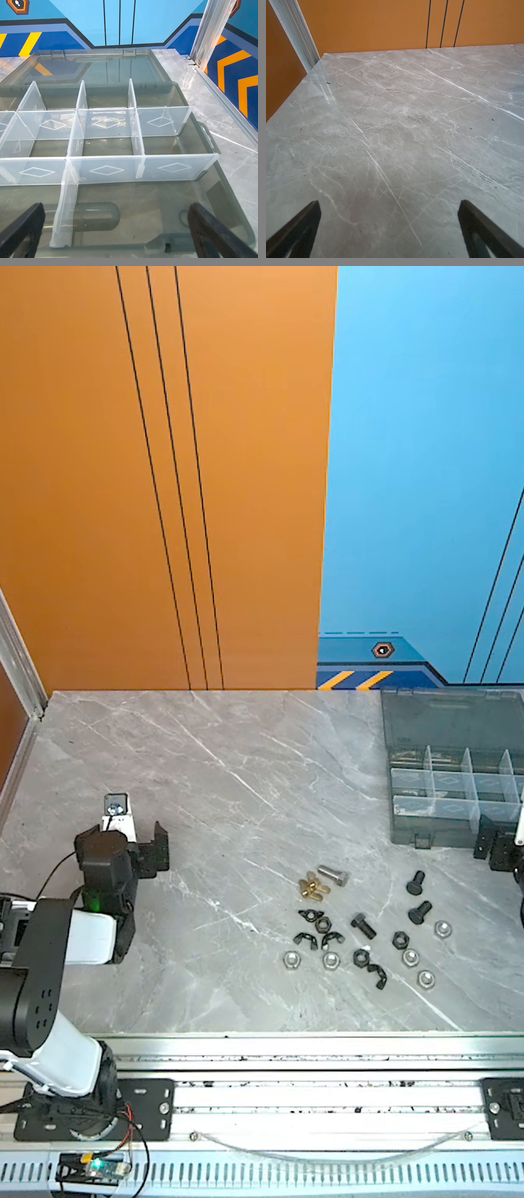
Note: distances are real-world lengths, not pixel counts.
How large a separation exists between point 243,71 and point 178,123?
0.812 ft

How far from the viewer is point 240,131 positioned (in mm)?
253

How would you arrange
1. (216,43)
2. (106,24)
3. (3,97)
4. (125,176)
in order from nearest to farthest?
1. (125,176)
2. (3,97)
3. (106,24)
4. (216,43)

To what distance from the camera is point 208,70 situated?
44.3cm

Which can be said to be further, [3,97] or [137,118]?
[3,97]

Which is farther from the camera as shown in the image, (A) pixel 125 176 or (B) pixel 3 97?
(B) pixel 3 97

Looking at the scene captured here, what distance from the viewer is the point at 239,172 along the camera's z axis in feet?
0.684

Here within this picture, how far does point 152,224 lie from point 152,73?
0.920 feet

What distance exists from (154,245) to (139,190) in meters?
0.070

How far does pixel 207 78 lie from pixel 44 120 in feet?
1.119

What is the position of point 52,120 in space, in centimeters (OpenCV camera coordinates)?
(-9.7, -1.1, 17.9)

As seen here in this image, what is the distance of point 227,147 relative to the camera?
23.1 centimetres

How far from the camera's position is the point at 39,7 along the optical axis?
0.311 meters

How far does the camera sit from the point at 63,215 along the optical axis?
4.64 inches

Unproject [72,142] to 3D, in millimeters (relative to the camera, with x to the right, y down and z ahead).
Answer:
(-58, 13, 148)

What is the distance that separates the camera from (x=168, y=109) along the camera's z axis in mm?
189

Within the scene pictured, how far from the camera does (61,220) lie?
11.4 centimetres

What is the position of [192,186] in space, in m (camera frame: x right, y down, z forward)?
(0.075, 0.065, 0.188)

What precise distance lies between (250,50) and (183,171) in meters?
0.310

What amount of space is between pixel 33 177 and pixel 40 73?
257 millimetres

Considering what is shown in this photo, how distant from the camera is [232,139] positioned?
0.242 meters

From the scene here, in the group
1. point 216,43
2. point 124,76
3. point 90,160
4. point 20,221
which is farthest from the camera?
point 216,43
